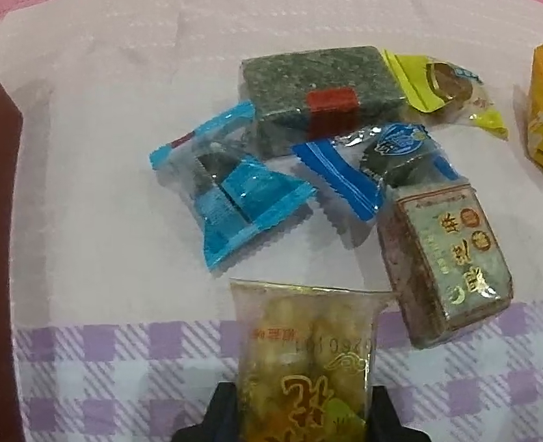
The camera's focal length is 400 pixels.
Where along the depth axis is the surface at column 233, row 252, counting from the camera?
~14 cm.
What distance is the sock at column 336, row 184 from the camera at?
Not in the image.
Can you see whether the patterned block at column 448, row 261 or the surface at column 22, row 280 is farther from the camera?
The surface at column 22, row 280.
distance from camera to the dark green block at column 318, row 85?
~15 cm.
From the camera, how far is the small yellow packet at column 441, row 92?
~15 cm.
